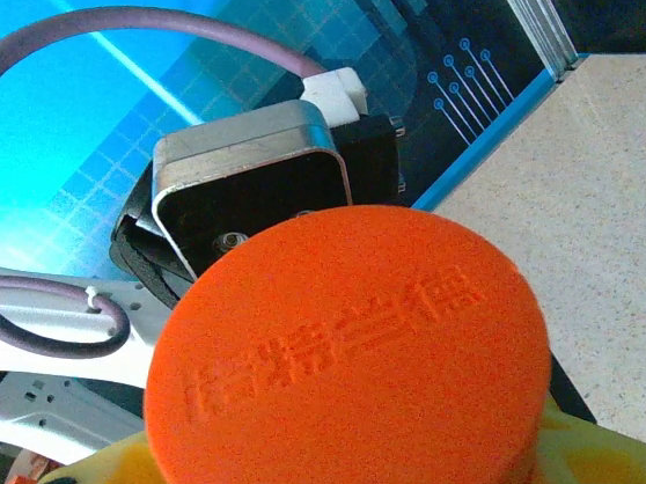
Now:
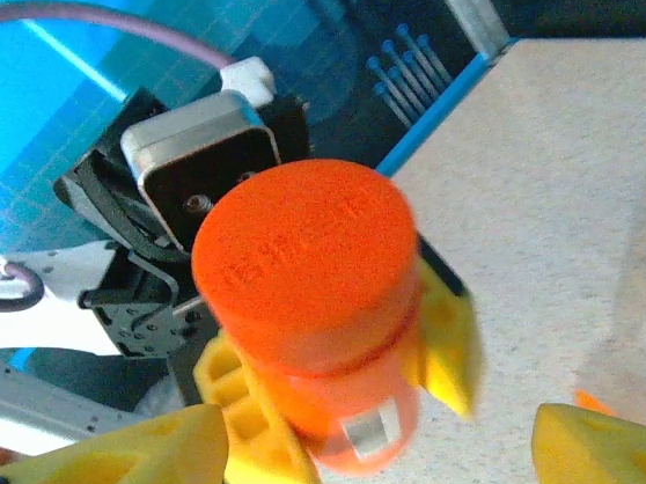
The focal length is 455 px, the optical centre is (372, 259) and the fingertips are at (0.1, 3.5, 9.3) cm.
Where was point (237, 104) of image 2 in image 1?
[303, 119]
